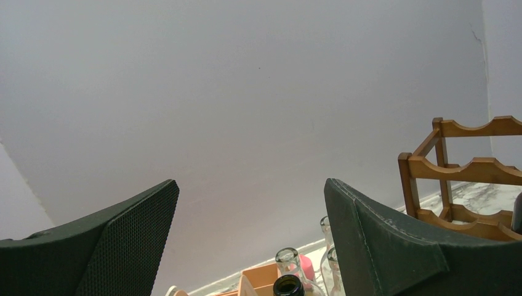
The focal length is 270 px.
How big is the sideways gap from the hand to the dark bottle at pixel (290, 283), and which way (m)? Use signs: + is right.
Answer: +0.033
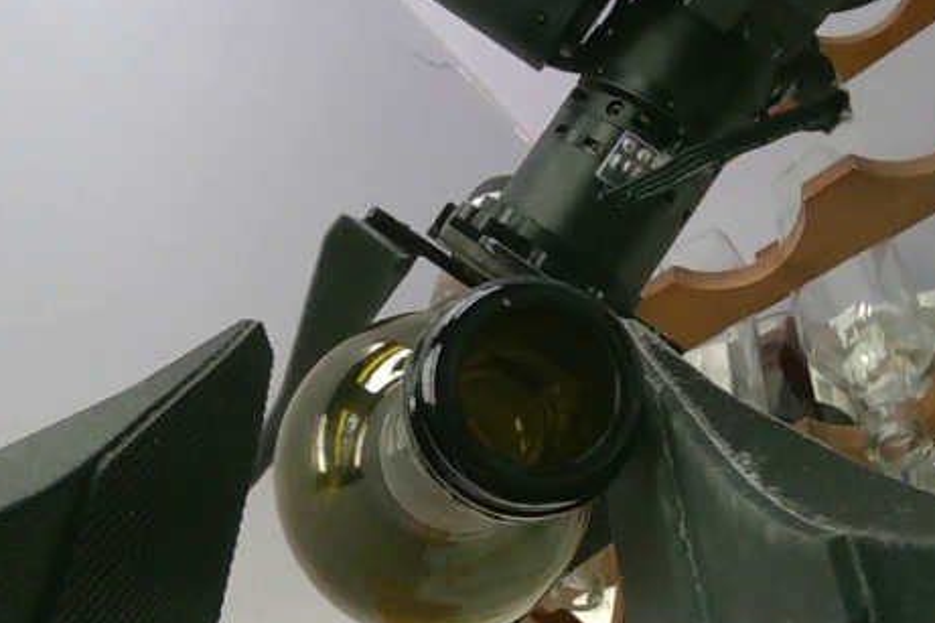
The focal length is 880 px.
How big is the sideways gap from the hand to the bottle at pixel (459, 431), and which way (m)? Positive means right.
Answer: +0.006
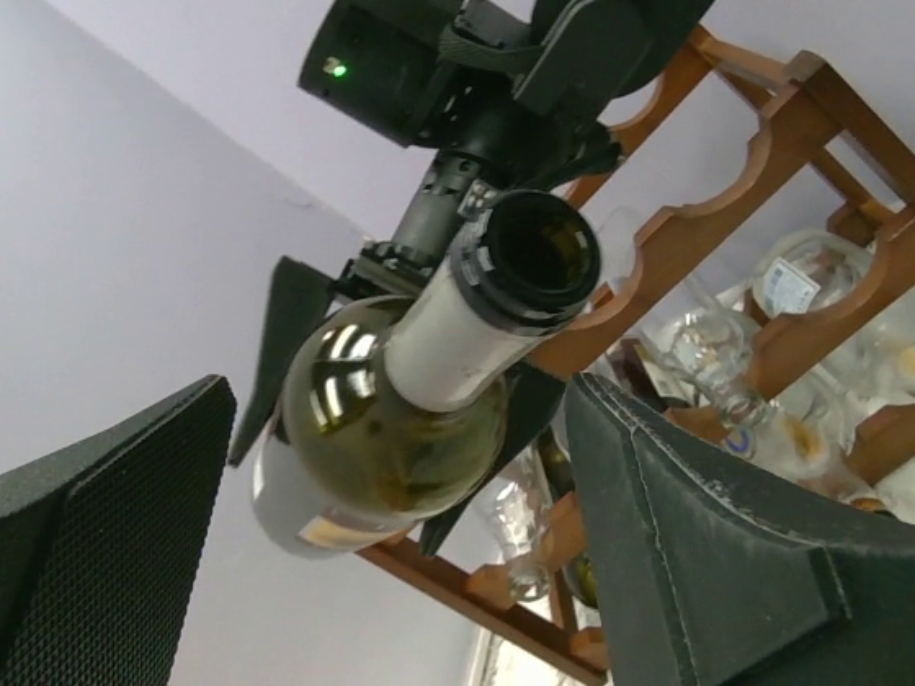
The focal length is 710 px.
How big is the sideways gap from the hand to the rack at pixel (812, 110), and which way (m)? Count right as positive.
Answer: +0.212
